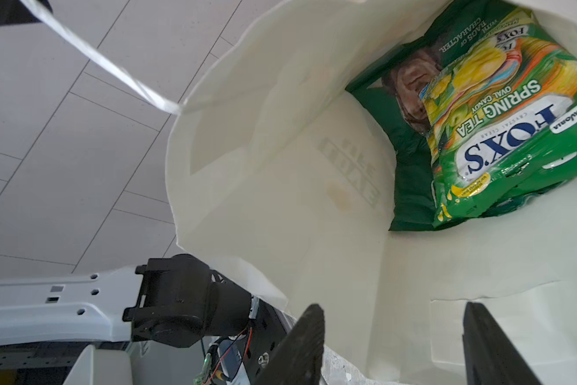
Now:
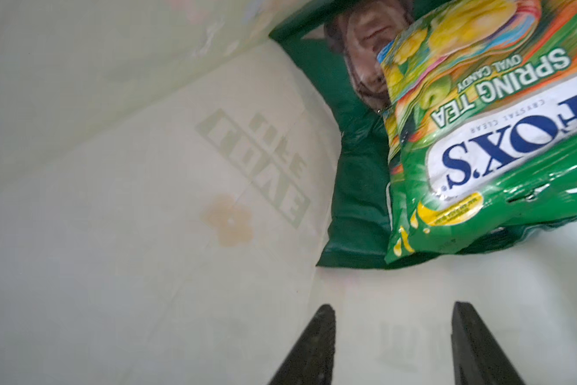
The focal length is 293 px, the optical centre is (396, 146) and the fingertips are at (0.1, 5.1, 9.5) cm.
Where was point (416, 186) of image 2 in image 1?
[449, 175]
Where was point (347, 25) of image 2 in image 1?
[397, 76]
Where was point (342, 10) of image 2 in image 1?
[393, 67]
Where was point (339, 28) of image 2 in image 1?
[391, 78]
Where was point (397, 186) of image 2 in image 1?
[438, 179]
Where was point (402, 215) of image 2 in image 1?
[442, 196]
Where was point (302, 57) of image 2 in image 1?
[367, 100]
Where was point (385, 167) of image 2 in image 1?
[429, 170]
